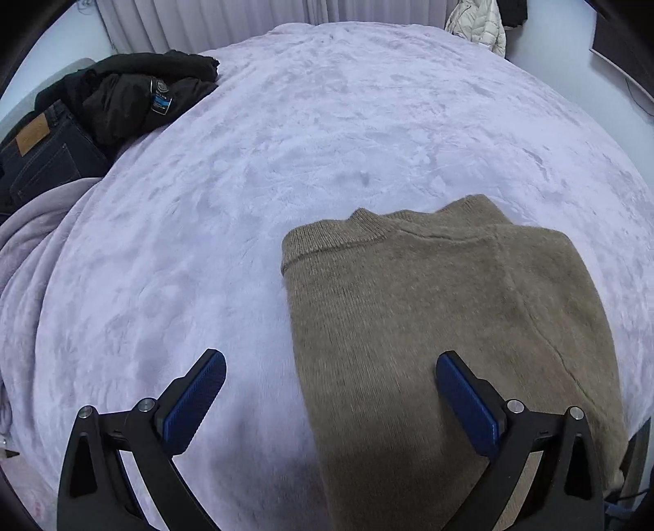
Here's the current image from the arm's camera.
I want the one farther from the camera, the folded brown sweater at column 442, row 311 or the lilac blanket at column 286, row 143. The lilac blanket.
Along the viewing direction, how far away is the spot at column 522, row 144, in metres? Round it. 0.24 metres.
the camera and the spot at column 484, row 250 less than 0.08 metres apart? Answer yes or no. No.
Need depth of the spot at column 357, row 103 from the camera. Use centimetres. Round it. 30 centimetres.
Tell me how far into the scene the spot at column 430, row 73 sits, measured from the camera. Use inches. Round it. 14 inches.
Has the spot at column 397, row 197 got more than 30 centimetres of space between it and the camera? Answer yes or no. No.
